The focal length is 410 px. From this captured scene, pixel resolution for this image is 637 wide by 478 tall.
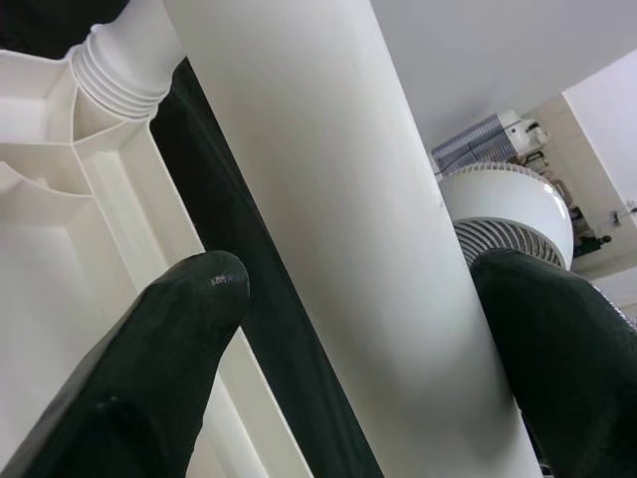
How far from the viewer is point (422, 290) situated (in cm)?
7.2

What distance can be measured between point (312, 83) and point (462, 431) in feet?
0.223

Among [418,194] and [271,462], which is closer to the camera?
[418,194]

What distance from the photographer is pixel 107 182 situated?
0.226 metres

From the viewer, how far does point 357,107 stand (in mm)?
69

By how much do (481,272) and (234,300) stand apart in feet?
0.165

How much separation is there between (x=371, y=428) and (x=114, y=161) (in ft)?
0.718

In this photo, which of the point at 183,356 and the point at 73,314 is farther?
the point at 73,314

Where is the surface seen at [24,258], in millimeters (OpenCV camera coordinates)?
(-136, 9, 183)

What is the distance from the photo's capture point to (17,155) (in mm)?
190

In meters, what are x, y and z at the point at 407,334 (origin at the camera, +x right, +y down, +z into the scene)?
(0.015, 0.017, 0.073)

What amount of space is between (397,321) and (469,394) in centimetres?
1.9

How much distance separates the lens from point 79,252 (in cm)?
20.3

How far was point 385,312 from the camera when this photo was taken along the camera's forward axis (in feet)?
0.239

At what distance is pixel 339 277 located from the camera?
0.243 ft

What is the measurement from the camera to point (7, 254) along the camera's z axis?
178 millimetres

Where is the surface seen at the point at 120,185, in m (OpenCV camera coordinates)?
(-0.116, -0.030, 0.231)

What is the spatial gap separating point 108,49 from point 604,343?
0.248 metres

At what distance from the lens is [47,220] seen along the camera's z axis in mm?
197

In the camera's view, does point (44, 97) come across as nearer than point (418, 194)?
No

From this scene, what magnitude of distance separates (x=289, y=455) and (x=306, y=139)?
21.7 cm
